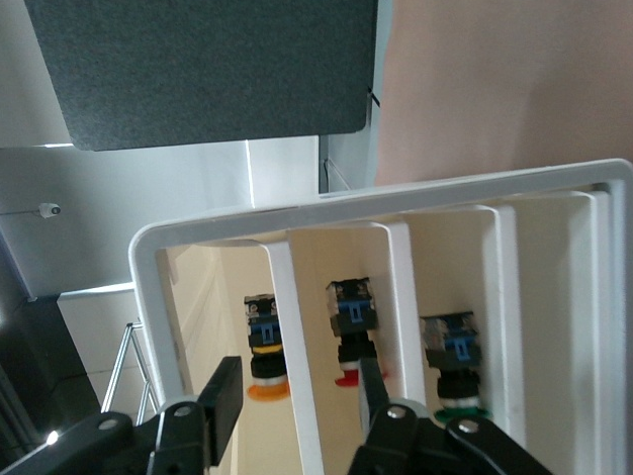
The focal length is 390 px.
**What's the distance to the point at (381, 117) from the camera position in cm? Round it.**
about 65 cm

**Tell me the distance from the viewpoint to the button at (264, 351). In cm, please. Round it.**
about 29 cm

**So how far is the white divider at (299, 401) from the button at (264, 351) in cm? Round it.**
about 8 cm

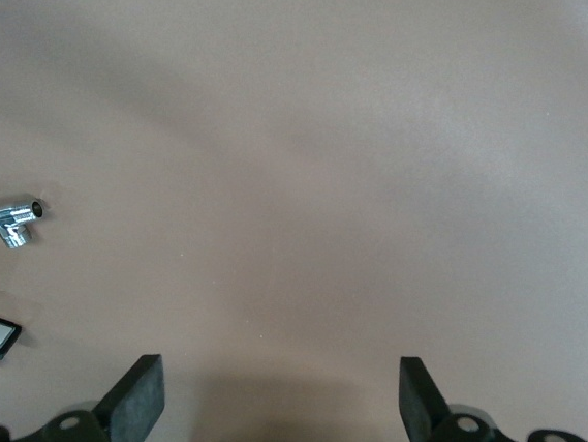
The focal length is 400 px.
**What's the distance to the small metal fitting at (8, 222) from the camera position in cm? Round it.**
about 34 cm

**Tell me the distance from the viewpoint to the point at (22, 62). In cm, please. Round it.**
about 31 cm

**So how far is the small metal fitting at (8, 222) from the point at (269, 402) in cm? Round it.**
about 33 cm

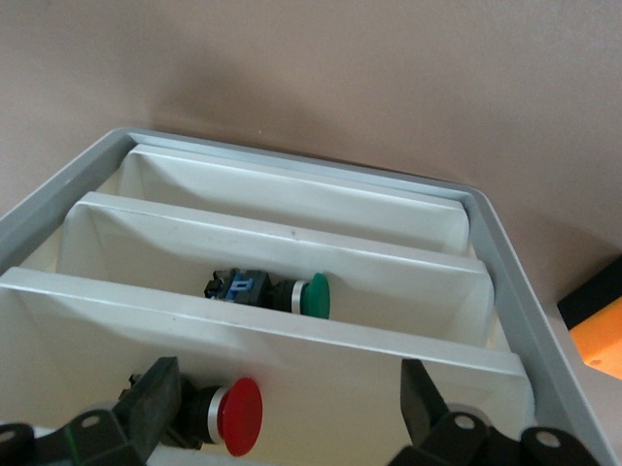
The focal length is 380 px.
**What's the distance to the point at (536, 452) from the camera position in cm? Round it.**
about 9 cm

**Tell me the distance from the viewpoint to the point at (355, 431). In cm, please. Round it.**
about 22 cm

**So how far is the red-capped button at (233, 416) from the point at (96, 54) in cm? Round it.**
about 26 cm

